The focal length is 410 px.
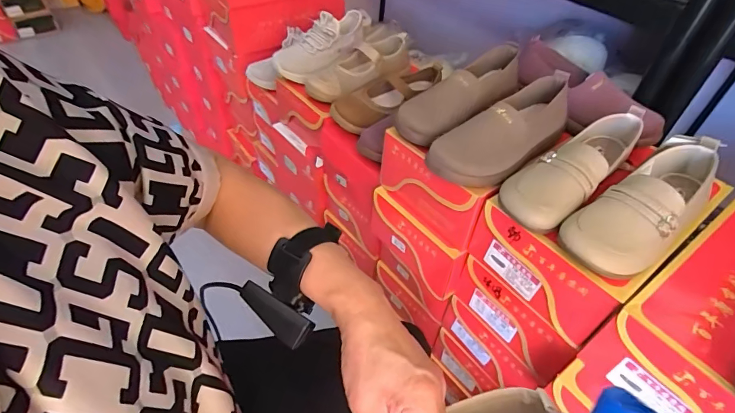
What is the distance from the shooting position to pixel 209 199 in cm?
35.8

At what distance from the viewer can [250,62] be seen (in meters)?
0.951

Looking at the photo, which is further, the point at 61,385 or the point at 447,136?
the point at 447,136

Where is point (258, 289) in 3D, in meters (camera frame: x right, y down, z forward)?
(-0.097, 0.074, 0.362)

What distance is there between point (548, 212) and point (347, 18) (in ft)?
2.149

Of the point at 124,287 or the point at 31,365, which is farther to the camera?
the point at 124,287

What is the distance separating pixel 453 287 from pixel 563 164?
26.4 centimetres

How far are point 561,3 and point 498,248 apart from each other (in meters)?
0.614

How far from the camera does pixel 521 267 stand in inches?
20.59

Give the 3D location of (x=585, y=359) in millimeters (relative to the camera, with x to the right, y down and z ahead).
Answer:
(261, 183, 489)

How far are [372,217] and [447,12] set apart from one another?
688mm

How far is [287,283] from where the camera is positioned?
1.157ft

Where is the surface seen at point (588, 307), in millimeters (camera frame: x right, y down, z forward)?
(250, 114, 461)

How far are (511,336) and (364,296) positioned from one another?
0.375 metres

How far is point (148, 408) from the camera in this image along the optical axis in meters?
0.216

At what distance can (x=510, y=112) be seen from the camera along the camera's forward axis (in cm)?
52.5

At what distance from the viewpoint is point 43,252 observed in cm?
19.1

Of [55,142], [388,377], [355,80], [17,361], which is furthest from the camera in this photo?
[355,80]

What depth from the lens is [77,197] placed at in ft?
0.664

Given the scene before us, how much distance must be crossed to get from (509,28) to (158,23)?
3.488 ft

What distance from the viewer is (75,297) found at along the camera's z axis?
7.75 inches

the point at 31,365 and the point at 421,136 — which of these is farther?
the point at 421,136

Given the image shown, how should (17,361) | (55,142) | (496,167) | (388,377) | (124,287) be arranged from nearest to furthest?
(17,361), (55,142), (124,287), (388,377), (496,167)
